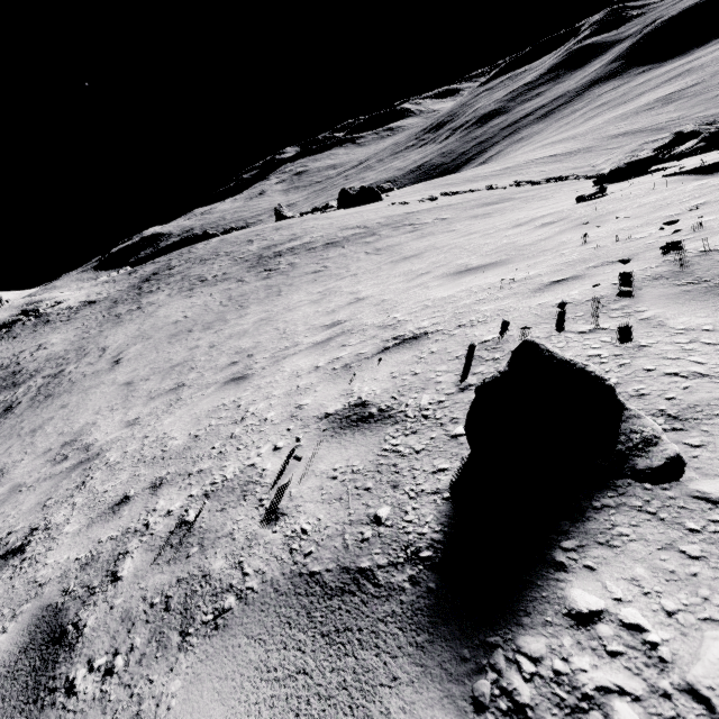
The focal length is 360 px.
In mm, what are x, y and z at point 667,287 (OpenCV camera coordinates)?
(1806, -424, 2105)

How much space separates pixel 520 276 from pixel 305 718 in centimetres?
379

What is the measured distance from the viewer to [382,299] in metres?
6.51

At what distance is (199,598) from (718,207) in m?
5.10

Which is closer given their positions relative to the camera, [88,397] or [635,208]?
[635,208]

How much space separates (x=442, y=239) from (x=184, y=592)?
10491 mm

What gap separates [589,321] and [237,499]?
7.54 ft

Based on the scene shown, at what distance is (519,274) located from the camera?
389cm

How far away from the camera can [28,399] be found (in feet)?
46.1

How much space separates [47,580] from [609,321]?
3947mm

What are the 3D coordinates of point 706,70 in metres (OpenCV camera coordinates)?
(61.88, -51.65, 64.19)

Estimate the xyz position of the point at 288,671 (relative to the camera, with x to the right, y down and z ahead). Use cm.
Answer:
(-22, 95, 109)

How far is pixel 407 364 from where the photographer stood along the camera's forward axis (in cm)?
261

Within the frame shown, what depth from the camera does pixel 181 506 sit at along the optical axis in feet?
7.98

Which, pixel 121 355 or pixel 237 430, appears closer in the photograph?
pixel 237 430

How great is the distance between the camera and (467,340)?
2.45 meters

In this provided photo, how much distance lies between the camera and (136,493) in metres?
3.07

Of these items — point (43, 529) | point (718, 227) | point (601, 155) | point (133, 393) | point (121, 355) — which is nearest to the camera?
point (718, 227)

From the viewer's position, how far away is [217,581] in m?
1.60

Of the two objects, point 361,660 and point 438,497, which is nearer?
point 361,660

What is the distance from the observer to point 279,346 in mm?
6727

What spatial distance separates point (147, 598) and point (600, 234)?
17.8ft

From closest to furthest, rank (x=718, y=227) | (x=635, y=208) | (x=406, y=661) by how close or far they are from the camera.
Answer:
1. (x=406, y=661)
2. (x=718, y=227)
3. (x=635, y=208)
